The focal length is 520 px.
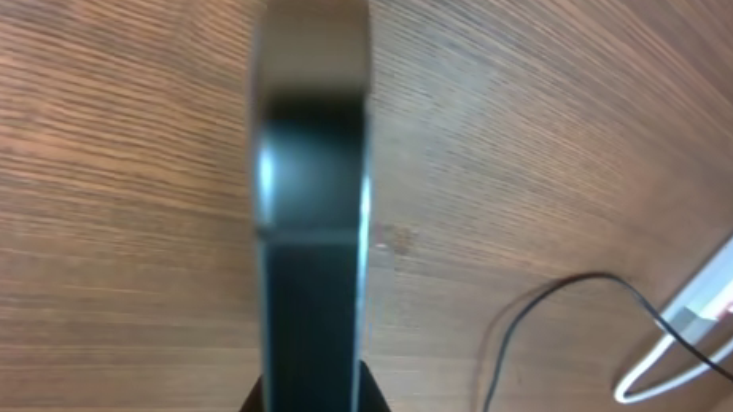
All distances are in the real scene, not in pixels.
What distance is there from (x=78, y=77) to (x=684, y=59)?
0.31 metres

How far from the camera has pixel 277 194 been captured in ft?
0.15

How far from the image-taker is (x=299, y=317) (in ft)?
0.17

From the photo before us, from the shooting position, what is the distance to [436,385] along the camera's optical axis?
1.268ft

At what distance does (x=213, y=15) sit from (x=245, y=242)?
0.332ft

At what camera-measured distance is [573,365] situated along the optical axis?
47.9 centimetres

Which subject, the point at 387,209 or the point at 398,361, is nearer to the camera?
the point at 387,209

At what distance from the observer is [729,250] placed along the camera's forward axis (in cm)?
47.4

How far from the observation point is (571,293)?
0.40 m

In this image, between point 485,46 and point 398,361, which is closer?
point 485,46

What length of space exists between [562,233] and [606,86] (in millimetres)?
101

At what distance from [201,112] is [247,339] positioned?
13.1 cm

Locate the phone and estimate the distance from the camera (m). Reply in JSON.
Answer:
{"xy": [310, 202], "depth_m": 0.047}

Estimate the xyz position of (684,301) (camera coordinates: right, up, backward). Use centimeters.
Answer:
(28.6, -8.6, -49.1)

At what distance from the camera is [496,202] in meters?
0.30

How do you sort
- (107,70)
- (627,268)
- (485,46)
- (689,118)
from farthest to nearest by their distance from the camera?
(627,268), (689,118), (485,46), (107,70)

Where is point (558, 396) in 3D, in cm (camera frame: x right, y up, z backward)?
(18.2, -18.2, -50.8)

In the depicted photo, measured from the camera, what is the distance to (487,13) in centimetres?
22.3
